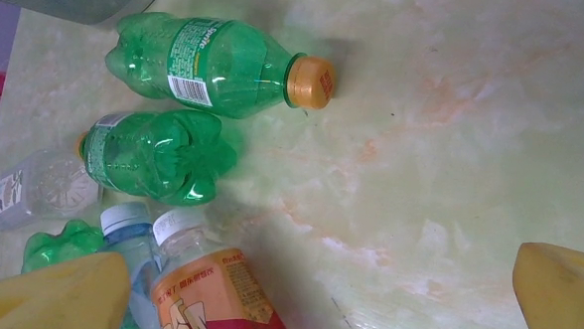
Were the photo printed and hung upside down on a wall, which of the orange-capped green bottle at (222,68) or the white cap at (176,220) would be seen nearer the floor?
the orange-capped green bottle
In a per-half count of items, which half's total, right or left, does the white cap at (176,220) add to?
left
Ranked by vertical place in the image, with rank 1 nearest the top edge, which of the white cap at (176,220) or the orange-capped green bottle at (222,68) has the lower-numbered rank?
the orange-capped green bottle
